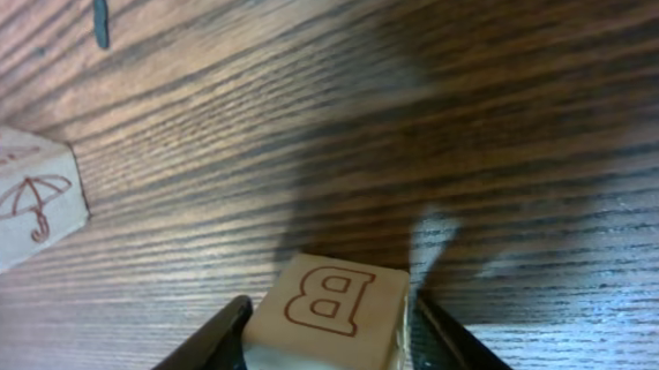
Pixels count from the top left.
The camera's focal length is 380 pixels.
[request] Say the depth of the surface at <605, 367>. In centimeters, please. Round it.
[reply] 8 cm.
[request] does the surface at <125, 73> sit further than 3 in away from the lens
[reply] yes
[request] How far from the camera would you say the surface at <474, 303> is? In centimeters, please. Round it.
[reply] Close to 9 cm.
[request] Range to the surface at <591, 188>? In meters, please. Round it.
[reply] That's 0.07 m.
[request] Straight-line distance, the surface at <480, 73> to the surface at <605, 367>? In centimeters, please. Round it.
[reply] 7 cm or so.
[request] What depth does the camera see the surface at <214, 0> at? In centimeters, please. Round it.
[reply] About 8 cm.
